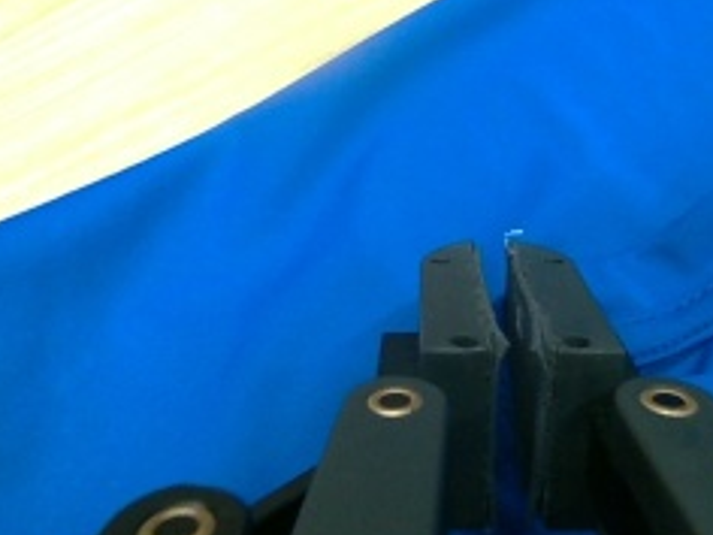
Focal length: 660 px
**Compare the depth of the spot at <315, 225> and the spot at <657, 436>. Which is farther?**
The spot at <315, 225>.

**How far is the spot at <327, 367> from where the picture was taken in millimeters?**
Roughly 109mm.

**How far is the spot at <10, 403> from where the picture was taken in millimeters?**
Roughly 116mm.

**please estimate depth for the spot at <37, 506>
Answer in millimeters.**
Roughly 104mm.

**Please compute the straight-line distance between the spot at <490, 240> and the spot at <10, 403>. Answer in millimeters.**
Roughly 87mm.

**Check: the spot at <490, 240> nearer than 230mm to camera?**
Yes.

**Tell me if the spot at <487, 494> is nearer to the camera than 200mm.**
Yes.

